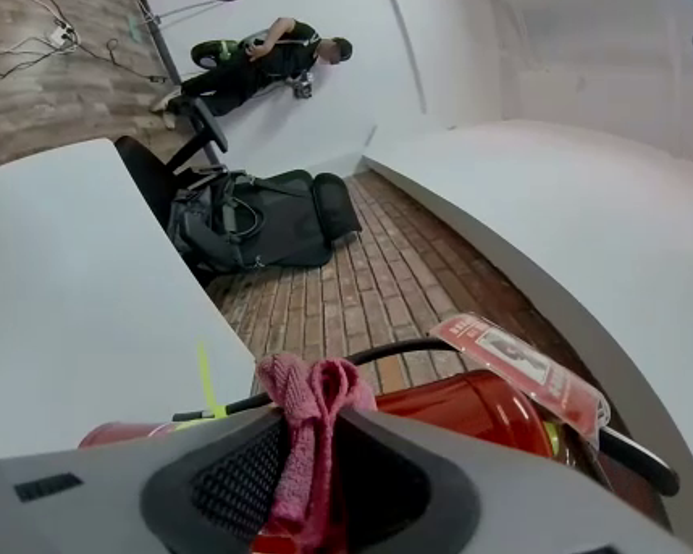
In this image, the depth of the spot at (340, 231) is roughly 98.4 centimeters.
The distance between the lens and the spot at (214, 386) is 41.4 centimeters.
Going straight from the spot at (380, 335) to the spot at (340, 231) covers 51.8 centimeters.
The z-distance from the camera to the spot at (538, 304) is 47.3 centimeters.
